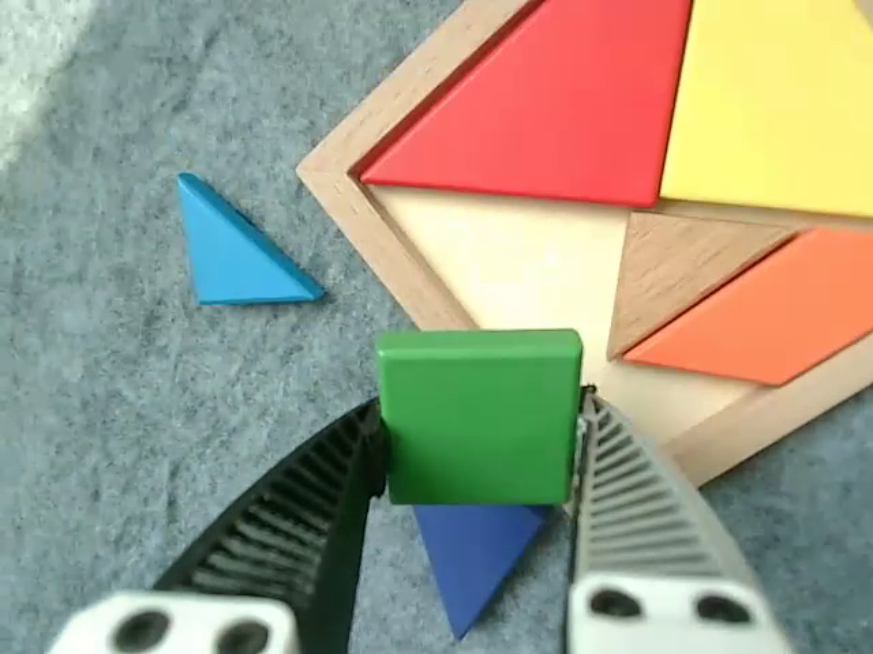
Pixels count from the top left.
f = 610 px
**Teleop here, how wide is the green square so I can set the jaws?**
around 3.7 centimetres

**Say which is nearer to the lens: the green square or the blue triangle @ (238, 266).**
the green square

